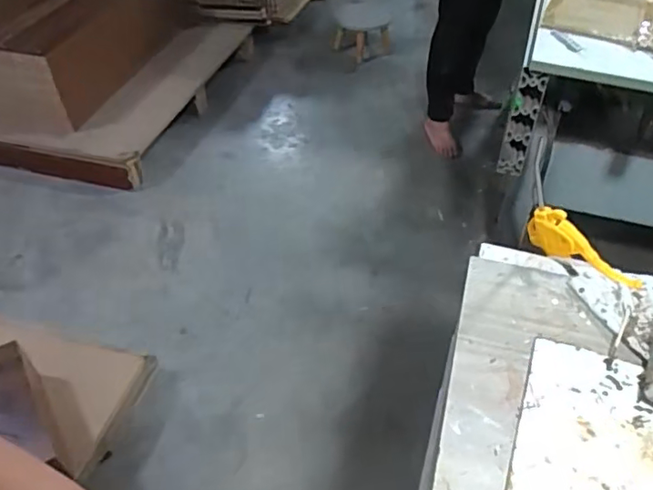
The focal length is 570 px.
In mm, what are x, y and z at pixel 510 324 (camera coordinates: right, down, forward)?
(179, 78, 547)

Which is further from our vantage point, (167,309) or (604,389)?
(167,309)

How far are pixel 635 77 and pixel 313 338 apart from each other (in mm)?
1063

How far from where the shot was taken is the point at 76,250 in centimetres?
202.7

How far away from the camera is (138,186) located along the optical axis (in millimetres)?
2343

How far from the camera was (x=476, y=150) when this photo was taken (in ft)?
7.587

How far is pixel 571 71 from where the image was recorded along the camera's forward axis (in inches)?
39.03

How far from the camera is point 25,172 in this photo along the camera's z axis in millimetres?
2502

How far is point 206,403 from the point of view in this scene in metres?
1.560

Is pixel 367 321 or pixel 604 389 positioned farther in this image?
pixel 367 321

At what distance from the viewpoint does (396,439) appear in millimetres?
1452

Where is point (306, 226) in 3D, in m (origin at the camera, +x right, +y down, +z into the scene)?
(-0.067, -0.064, 1.968)

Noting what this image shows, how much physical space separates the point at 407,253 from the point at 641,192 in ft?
2.741

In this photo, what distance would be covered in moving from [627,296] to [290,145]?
6.764 feet

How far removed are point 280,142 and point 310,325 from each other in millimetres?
1113

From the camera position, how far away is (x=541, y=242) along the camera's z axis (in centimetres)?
62.7

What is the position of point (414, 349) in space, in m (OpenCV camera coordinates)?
(0.244, 0.288, 1.566)

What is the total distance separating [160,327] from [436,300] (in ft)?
2.743

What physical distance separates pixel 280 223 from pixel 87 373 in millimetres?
773

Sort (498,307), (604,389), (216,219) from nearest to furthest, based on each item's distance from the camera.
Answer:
(604,389) < (498,307) < (216,219)

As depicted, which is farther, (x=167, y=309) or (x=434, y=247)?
(x=434, y=247)

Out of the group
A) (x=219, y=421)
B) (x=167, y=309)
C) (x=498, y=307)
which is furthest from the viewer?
(x=167, y=309)

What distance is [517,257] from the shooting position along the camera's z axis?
0.628 meters
